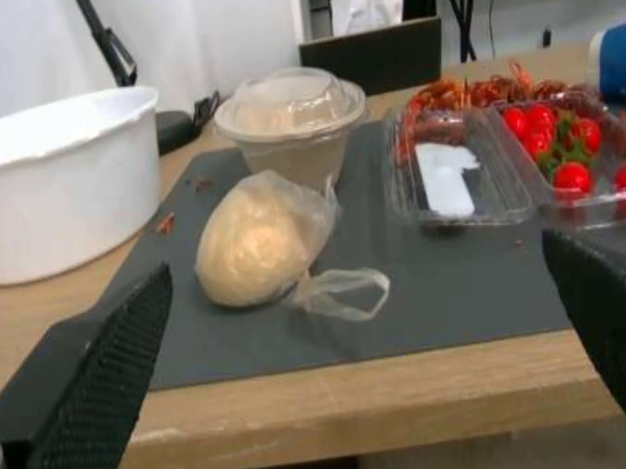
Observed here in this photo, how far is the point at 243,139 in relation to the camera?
1.278ft

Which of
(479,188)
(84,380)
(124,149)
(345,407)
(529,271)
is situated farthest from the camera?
(124,149)

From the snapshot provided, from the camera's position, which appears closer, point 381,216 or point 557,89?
point 381,216

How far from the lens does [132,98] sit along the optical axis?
520mm

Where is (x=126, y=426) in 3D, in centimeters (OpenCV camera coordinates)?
(-4.1, 3.1, 9.8)

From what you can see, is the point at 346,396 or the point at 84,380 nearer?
the point at 84,380

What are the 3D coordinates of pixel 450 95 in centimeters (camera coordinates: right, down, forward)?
(16.1, -12.2, 51.9)

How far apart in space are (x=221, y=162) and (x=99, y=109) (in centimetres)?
15.2

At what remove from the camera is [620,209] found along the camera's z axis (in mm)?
300

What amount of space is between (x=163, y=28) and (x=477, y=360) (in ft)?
2.431

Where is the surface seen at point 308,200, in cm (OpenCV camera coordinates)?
(-0.3, -1.8, 31.1)

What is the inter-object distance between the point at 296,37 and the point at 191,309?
21.53 inches

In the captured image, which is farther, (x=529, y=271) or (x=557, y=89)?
(x=557, y=89)

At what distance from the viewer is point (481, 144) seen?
416 mm

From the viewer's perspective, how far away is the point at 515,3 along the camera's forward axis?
8.718ft

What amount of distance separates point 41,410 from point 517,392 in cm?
20.7

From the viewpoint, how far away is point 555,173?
1.187 ft

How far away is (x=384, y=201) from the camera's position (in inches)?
15.73

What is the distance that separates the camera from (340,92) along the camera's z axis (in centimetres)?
42.1

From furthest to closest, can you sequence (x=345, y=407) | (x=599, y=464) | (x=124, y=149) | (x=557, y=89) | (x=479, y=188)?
1. (x=599, y=464)
2. (x=557, y=89)
3. (x=124, y=149)
4. (x=479, y=188)
5. (x=345, y=407)

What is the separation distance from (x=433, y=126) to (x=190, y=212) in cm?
26.1

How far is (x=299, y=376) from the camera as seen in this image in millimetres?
256

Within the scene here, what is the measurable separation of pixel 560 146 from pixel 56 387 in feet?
1.343
